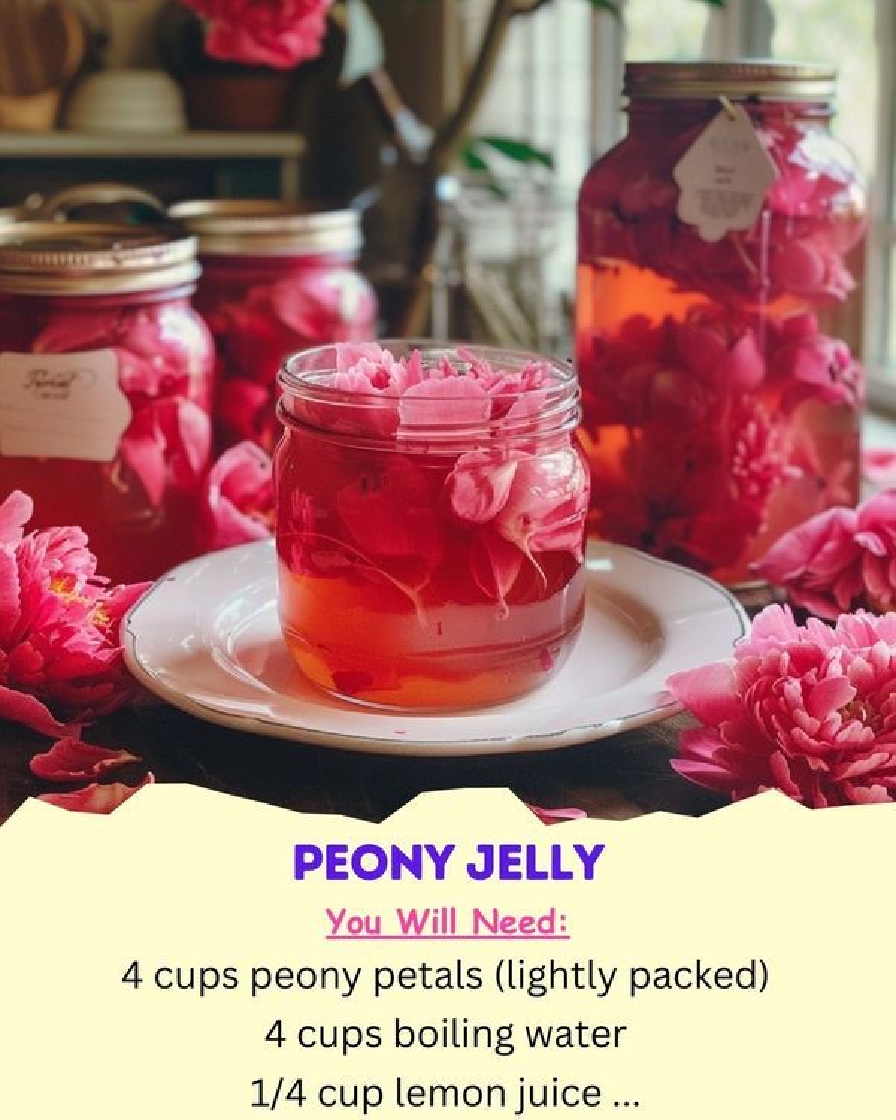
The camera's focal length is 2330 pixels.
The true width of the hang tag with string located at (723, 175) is 37 millimetres.
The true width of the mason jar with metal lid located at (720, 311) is 108 millimetres.
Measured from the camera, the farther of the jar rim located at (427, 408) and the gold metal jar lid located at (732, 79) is the gold metal jar lid.
